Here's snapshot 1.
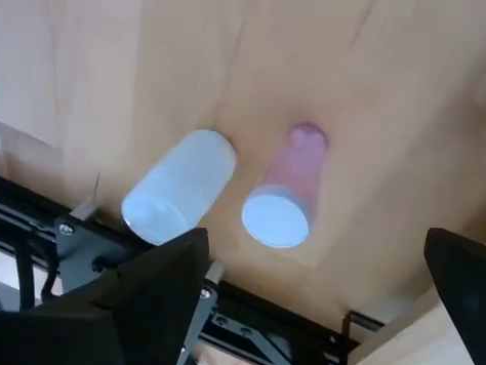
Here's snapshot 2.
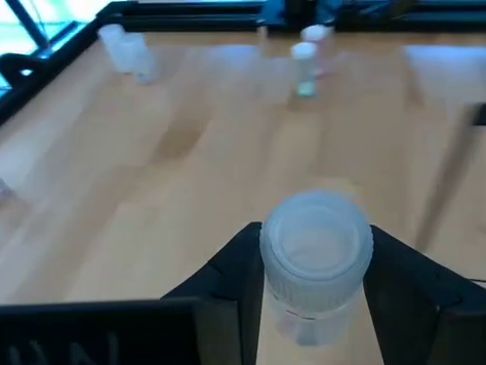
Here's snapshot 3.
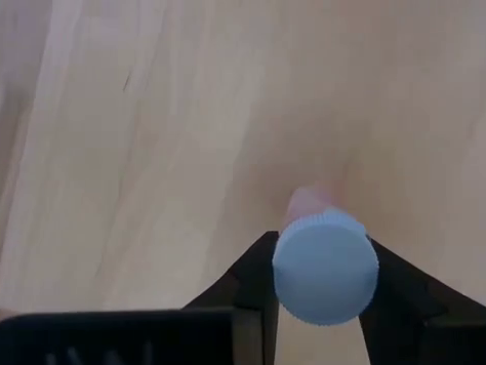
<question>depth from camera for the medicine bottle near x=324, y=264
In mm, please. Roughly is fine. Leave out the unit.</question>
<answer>82</answer>
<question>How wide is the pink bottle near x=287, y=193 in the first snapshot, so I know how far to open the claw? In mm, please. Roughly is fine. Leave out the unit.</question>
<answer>22</answer>
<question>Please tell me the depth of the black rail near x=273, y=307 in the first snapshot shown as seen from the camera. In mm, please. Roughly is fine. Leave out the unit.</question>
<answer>268</answer>
